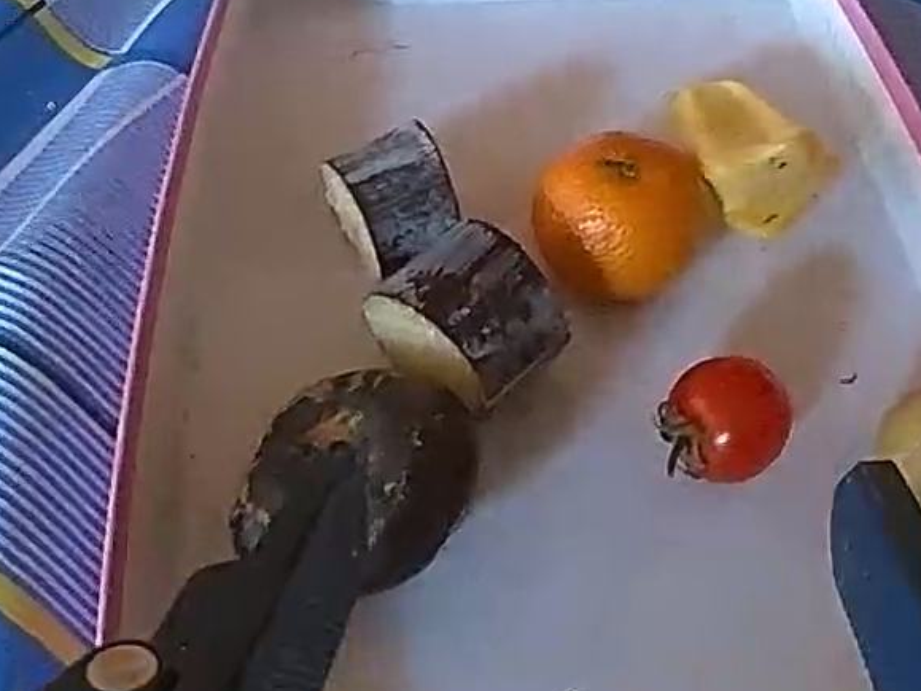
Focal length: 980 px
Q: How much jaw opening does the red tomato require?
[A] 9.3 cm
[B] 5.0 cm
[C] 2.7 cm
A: C
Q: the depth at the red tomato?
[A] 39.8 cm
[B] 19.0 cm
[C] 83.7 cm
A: B
